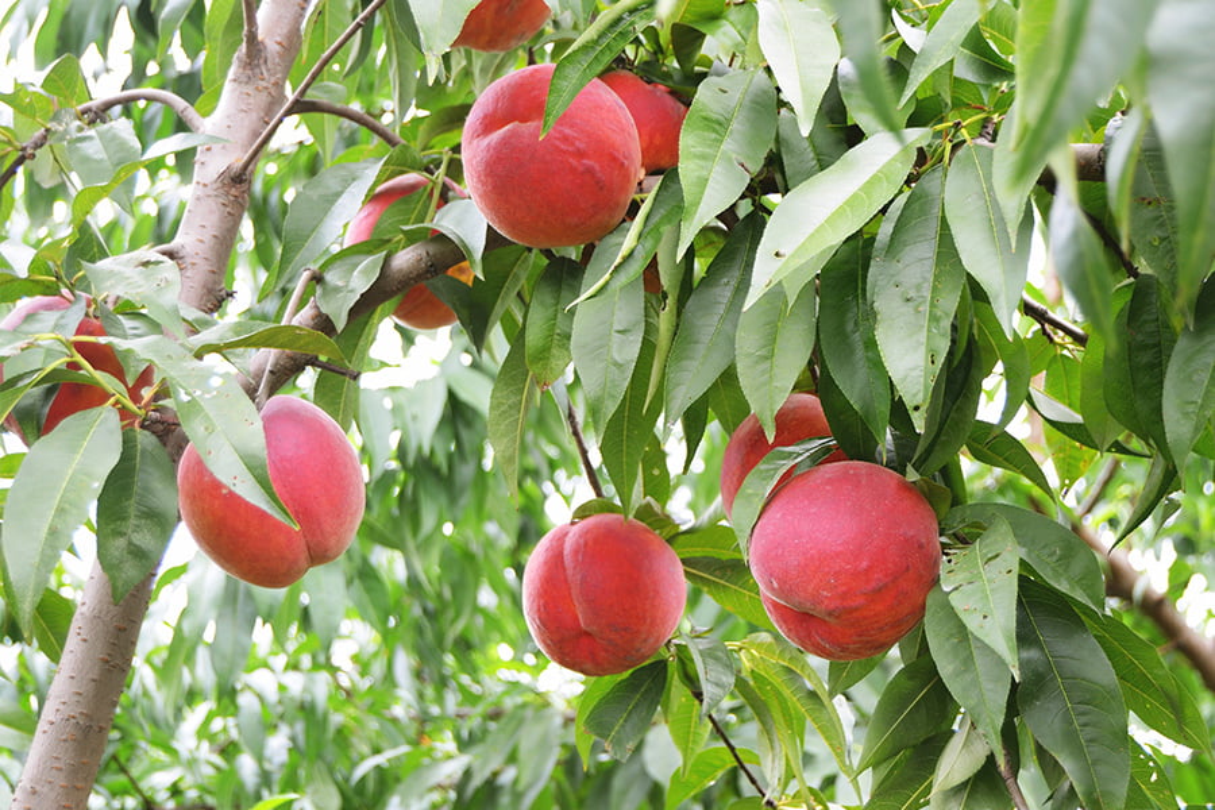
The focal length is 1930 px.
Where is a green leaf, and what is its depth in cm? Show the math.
Location: (914, 292)
Edges: (917, 427), (928, 173)
Size in pixels = √((928 − 917)² + (427 − 173)²) = 254 px
Real size ≈ 10.0 cm
Distance from the camera = focal length × real size / size in pixels = 1930 × 10.0 / 254 = 76.0 cm
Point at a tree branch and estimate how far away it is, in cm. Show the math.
Location: (348, 116)
Edges: (299, 100), (404, 141)
Size in pixels = √((404 − 299)² + (141 − 100)²) = 113 px
Real size ≈ 6.1 cm
Distance from the camera = focal length × real size / size in pixels = 1930 × 6.1 / 113 = 104.2 cm
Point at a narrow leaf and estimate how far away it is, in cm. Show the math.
Location: (722, 145)
Edges: (681, 254), (752, 70)
Size in pixels = √((752 − 681)² + (254 − 70)²) = 197 px
Real size ≈ 8.0 cm
Distance from the camera = focal length × real size / size in pixels = 1930 × 8.0 / 197 = 78.4 cm
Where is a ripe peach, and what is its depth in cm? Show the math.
Location: (845, 559)
Edges: (821, 655), (871, 463)
Size in pixels = √((871 − 821)² + (655 − 463)²) = 198 px
Real size ≈ 8.4 cm
Distance from the camera = focal length × real size / size in pixels = 1930 × 8.4 / 198 = 81.9 cm
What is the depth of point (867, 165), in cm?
74.0
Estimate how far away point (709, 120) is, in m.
0.794
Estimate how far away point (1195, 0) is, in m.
0.494
